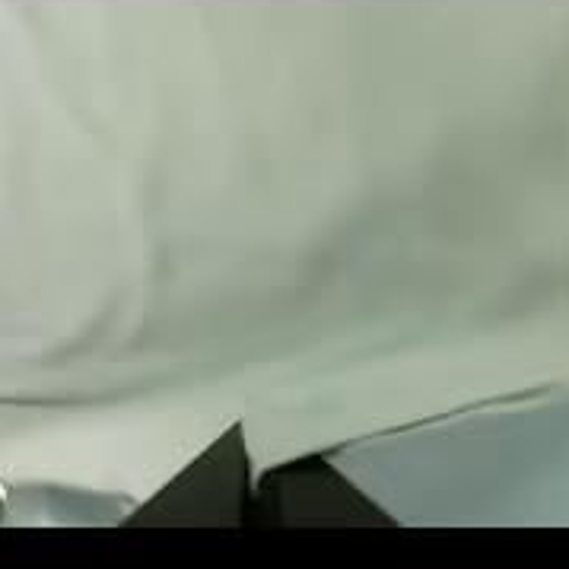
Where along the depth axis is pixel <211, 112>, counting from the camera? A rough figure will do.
Close to 25 centimetres.

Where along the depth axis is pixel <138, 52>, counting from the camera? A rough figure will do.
Close to 26 centimetres.

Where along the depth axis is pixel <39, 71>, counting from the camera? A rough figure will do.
Close to 28 centimetres.

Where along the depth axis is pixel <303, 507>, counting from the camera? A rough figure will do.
Close to 14 centimetres.

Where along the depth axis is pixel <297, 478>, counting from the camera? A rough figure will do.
Close to 15 centimetres.

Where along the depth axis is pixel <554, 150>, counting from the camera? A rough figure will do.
Close to 20 centimetres.

